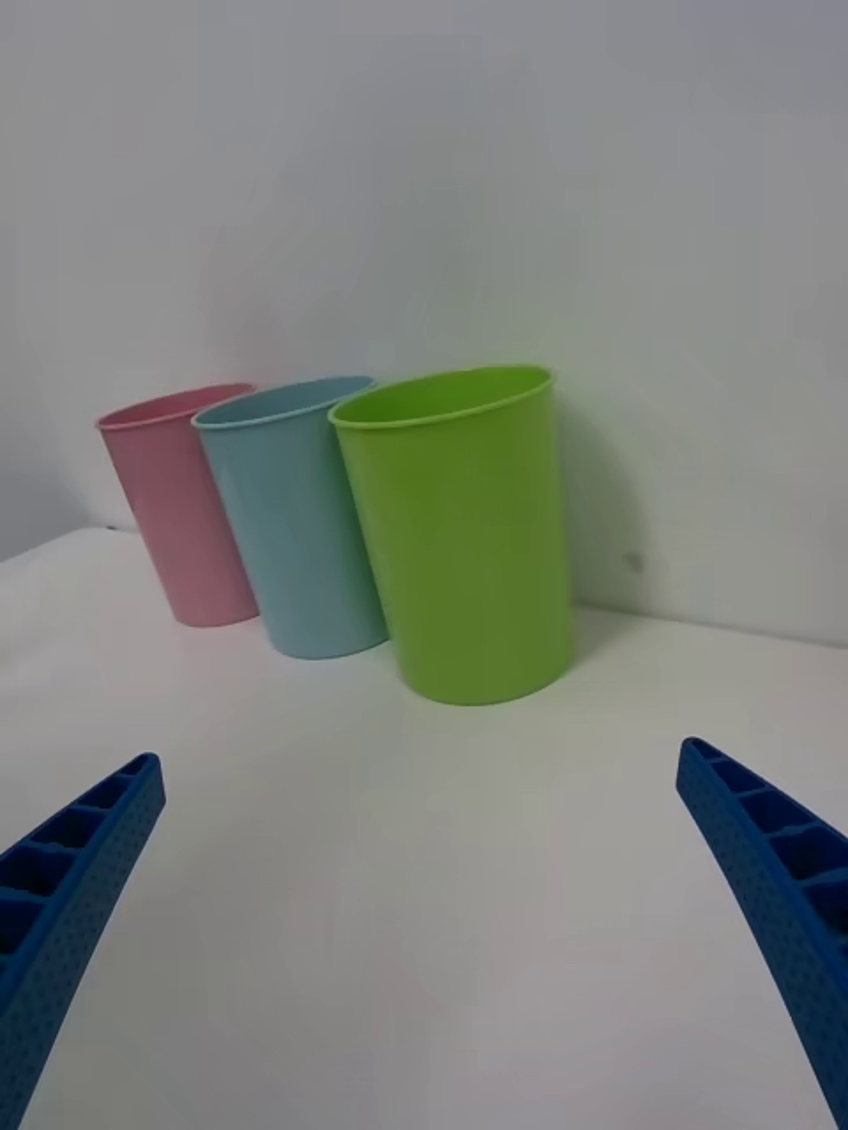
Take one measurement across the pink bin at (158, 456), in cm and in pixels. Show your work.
Real size ≈ 25.2 cm
Opposite edges: (176, 393), (178, 619)
Size in the image = √((178 - 176)² + (619 - 393)²) = 226 px
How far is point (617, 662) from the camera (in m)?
0.54
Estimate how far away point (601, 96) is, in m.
0.45
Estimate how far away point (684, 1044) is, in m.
0.28
